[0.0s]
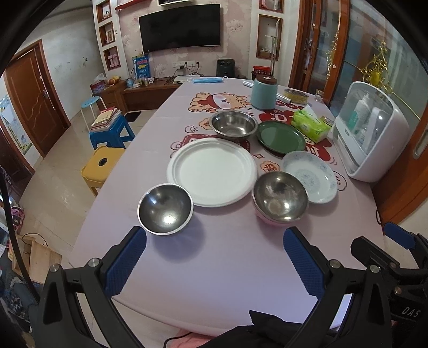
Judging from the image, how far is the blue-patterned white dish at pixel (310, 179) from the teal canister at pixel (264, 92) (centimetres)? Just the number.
38.9

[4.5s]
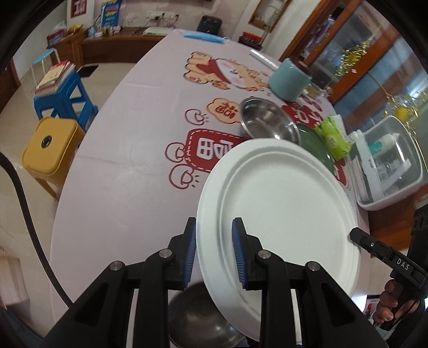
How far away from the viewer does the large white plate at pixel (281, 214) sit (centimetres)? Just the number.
15.6

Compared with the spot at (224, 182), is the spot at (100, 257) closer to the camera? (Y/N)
N

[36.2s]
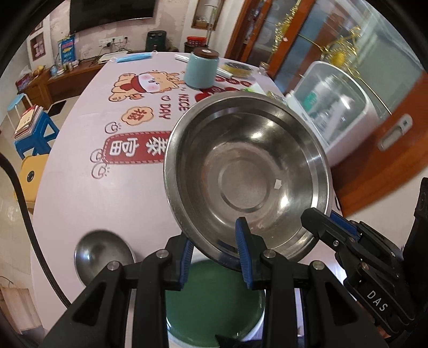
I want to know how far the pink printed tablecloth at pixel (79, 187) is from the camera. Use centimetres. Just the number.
26.5

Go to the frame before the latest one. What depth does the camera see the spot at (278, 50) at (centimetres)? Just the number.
129.1

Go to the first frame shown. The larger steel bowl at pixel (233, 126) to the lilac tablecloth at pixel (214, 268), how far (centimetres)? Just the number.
44.0

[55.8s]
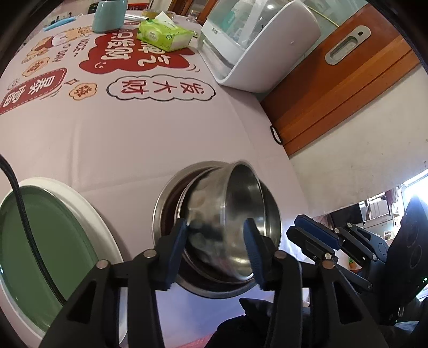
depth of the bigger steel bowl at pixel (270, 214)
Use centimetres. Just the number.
17.4

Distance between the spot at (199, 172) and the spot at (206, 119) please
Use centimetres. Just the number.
15.7

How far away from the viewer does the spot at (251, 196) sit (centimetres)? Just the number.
16.6

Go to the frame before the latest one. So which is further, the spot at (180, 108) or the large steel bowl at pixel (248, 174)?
spot at (180, 108)

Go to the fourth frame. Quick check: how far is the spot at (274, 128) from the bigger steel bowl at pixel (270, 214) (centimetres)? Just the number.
27.3

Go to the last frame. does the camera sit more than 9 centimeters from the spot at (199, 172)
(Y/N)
Y

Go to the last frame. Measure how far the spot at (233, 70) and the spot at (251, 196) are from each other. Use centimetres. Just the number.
27.0

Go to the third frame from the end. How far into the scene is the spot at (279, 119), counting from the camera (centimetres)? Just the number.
33.7

